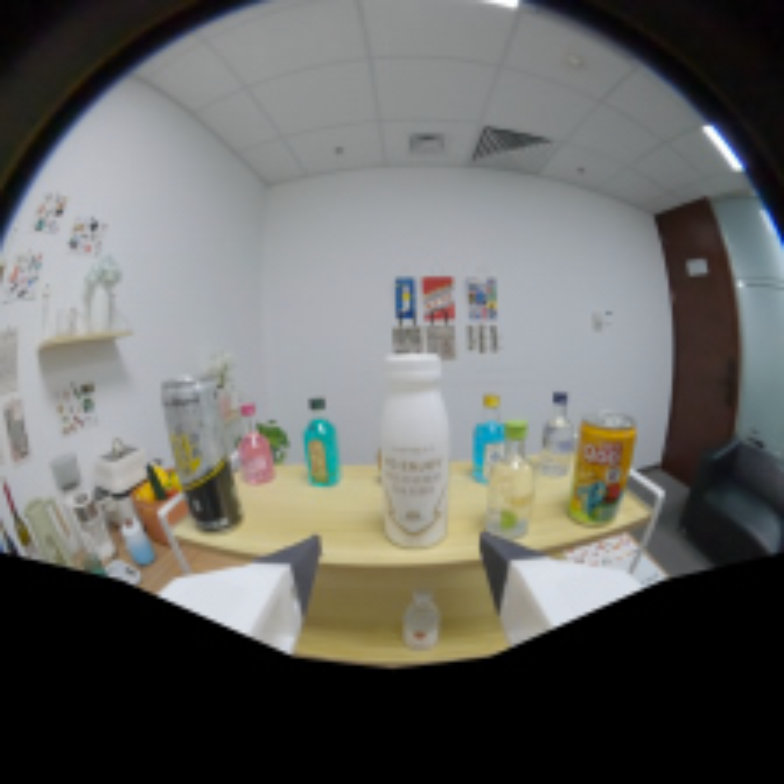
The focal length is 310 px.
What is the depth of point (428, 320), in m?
1.989
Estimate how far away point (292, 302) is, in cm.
200.3
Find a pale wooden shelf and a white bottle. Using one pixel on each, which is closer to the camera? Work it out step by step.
Pale wooden shelf: pixel (351, 533), depth ≈ 24.5 cm
White bottle: pixel (414, 453), depth ≈ 20.6 cm
Comparison: 20.6 < 24.5
Closer: white bottle
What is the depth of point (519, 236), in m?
1.853
